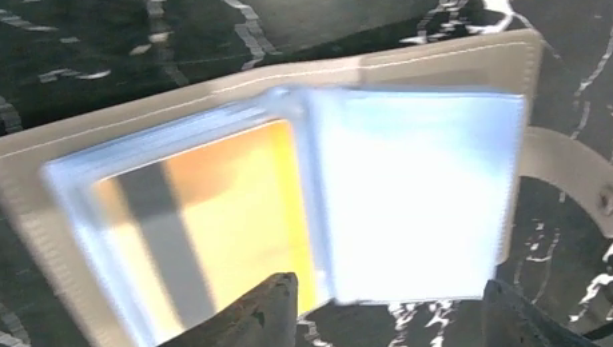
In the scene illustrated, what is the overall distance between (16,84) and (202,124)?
0.04 m

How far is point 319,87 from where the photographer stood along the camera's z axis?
0.570ft

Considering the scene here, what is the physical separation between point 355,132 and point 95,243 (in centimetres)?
8.0

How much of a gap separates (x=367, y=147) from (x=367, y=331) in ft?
0.38

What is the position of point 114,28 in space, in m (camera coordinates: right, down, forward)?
(-0.046, -0.035, 0.152)

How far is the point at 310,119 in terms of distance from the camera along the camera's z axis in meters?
0.17

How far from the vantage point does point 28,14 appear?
0.14 metres

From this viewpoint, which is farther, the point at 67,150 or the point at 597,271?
the point at 597,271

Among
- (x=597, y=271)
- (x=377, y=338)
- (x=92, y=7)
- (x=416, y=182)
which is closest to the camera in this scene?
(x=92, y=7)

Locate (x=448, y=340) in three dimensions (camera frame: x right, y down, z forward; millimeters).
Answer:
(75, 89, 293)

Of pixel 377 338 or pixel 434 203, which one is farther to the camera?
pixel 377 338

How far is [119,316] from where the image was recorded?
0.20 meters

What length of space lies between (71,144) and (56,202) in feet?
0.06

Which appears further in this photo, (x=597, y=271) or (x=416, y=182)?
(x=597, y=271)

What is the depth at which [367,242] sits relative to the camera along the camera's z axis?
206 mm

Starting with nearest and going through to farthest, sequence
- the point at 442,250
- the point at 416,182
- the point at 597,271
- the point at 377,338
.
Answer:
the point at 416,182
the point at 442,250
the point at 377,338
the point at 597,271

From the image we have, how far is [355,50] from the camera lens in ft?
0.58

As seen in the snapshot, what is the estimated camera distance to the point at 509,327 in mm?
112

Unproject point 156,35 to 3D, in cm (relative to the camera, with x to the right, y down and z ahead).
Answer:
(-3.7, -3.4, 15.6)

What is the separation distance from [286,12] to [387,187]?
6.4 cm

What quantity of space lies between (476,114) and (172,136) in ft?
0.28

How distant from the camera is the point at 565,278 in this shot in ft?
0.98

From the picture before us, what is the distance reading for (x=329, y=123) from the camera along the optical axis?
17.6cm
